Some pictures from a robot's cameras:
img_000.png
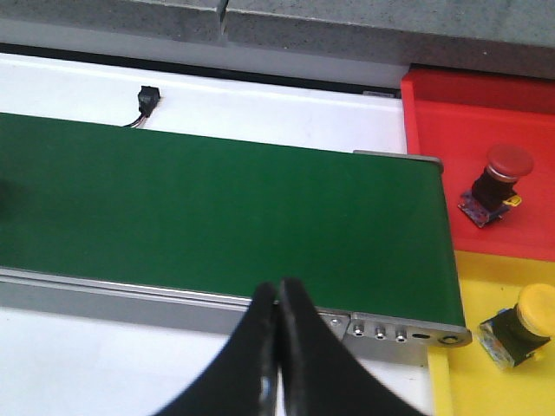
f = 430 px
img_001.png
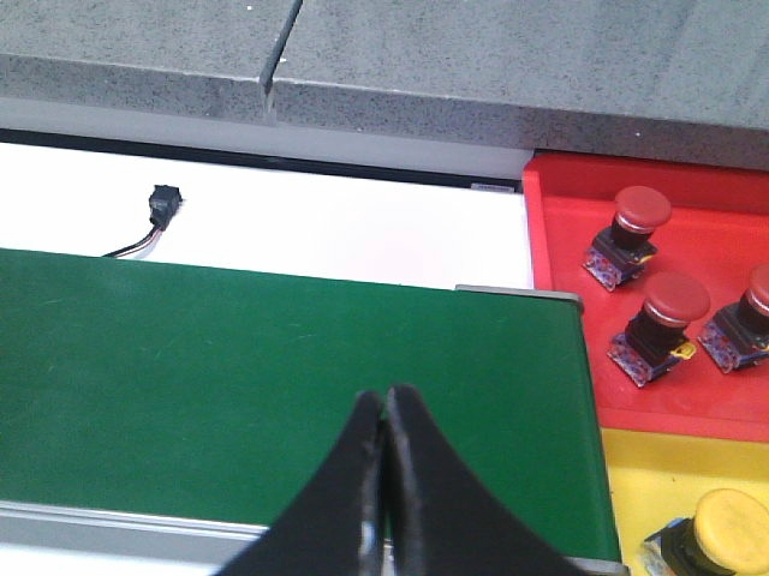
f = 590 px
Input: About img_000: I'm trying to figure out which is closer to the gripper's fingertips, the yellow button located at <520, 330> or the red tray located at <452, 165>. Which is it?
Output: the yellow button
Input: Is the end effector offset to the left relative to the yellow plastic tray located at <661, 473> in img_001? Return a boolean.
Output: true
